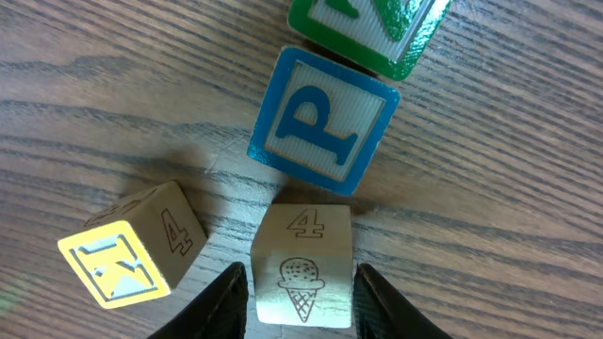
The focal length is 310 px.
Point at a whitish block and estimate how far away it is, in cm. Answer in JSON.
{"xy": [302, 243], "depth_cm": 9.1}
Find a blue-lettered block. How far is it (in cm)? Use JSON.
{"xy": [327, 109], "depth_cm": 7.2}
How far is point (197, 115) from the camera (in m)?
0.109
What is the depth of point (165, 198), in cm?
11.1
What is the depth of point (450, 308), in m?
0.125
